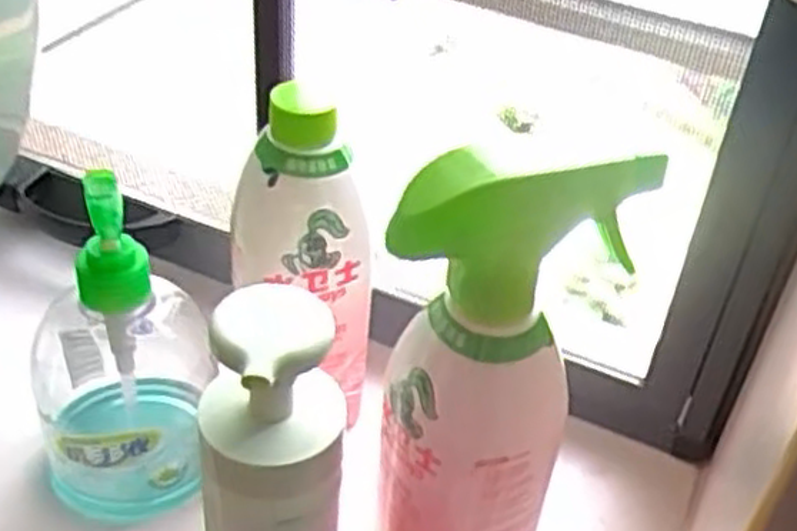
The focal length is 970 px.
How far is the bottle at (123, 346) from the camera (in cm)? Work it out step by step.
Opposite edges: (114, 175), (65, 506)
Physical span ≈ 15.5 cm
Span in pixels = √((114 - 65)² + (506 - 175)²) = 335 px
Depth = focal length · physical span / span in pixels = 970 · 15.5 / 335 = 44.9 cm
